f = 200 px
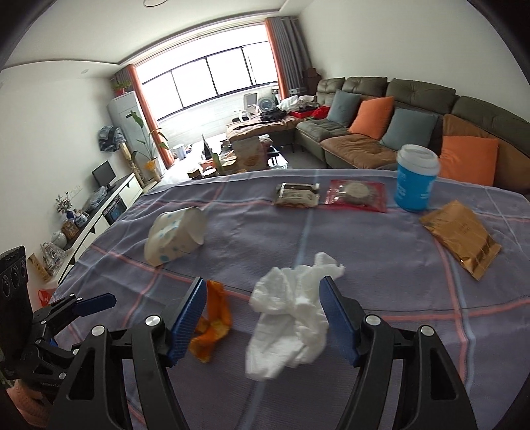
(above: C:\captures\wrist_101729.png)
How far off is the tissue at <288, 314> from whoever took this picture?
15.5cm
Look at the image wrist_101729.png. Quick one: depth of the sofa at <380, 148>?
111.4cm
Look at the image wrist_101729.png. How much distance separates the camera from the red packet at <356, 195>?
24.5cm
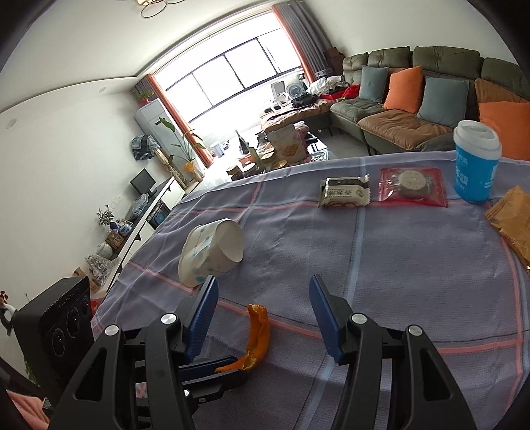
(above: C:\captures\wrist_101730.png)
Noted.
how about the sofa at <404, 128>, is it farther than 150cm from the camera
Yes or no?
No
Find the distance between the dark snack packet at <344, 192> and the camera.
21.3cm
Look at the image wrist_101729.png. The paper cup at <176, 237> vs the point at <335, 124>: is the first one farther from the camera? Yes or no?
No
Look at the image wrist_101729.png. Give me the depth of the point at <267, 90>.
383.2cm
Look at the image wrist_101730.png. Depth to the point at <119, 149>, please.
221.0cm
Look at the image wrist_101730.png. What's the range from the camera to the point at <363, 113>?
127.4cm
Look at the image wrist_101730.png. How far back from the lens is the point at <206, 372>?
12.2cm
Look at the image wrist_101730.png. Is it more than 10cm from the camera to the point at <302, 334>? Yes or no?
Yes
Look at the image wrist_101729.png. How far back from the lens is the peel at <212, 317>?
16.3cm
